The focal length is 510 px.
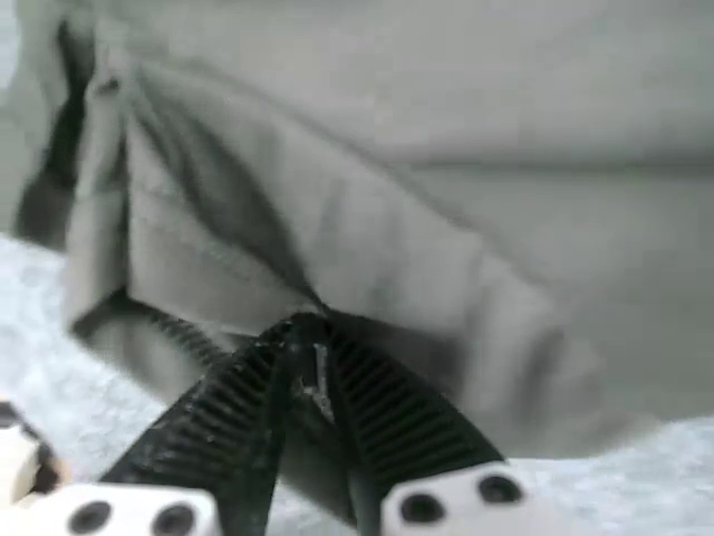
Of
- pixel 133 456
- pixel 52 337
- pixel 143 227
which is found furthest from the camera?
pixel 52 337

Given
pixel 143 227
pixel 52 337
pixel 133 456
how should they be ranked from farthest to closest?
1. pixel 52 337
2. pixel 143 227
3. pixel 133 456

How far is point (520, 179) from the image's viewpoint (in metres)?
0.108

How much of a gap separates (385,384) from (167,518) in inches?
1.83

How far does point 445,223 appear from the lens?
0.111 metres

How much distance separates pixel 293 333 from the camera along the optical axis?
0.384 feet

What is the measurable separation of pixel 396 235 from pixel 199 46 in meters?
0.055

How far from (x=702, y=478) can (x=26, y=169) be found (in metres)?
0.194

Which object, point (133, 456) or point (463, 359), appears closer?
point (133, 456)

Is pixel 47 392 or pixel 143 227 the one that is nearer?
pixel 143 227

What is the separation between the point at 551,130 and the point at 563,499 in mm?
117

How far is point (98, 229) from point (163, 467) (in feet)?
0.183

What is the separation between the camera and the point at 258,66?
101 millimetres

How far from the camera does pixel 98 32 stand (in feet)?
0.322

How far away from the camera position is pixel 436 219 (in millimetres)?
111

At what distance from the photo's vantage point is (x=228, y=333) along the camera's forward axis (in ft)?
0.399

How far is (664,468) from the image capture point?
0.478 ft

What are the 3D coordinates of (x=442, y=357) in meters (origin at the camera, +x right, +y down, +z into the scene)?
(0.022, 0.024, 0.125)

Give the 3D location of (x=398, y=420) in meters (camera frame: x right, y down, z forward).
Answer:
(0.009, 0.029, 0.094)

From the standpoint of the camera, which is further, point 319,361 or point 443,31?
point 319,361

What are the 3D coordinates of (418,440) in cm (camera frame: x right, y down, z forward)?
(1.2, 3.2, 8.9)

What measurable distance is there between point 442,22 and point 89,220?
8.4 cm

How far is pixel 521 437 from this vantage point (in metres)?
0.132
